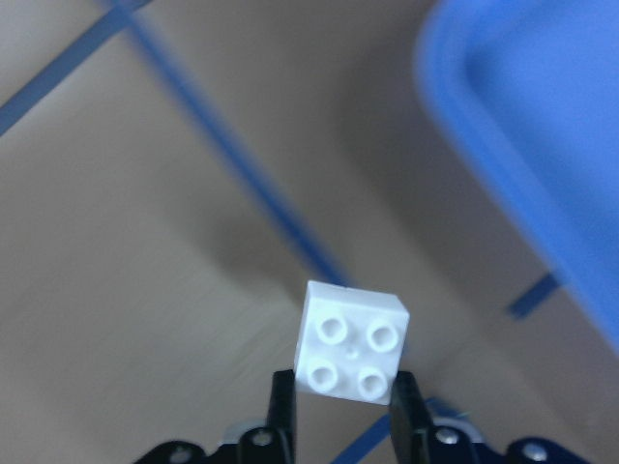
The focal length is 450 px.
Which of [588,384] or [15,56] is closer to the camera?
[15,56]

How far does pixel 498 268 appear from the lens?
0.751ft

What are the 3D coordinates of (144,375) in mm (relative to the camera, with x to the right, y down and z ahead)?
(-88, 75, 232)

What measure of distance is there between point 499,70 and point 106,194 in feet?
0.671

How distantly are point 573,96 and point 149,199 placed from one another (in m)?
0.218

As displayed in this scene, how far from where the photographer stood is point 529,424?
239 millimetres

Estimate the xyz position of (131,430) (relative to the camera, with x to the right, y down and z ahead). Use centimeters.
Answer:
(-9.6, 10.5, 23.4)

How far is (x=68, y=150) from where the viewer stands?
0.725 ft

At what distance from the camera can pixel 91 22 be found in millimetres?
216

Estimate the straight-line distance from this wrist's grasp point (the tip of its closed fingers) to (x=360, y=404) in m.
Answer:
0.083

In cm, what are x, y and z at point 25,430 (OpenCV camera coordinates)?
(-15.1, 10.4, 23.2)

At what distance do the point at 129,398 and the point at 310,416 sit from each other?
0.095m

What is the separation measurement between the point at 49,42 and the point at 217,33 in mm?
81

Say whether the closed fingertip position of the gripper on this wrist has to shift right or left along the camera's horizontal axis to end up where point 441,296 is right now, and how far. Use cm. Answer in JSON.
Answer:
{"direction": "right", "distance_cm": 5.4}

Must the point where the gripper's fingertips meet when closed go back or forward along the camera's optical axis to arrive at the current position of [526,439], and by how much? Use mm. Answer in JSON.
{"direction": "back", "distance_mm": 52}

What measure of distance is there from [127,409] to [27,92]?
16.7 cm

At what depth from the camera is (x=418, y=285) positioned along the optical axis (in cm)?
22.9

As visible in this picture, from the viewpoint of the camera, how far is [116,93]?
0.220m

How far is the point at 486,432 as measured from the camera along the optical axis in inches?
9.39

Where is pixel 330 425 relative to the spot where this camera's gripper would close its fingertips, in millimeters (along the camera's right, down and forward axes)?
(-3, 45, 77)

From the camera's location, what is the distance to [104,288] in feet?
0.745

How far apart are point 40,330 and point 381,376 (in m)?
0.182

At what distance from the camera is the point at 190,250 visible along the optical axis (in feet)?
0.742
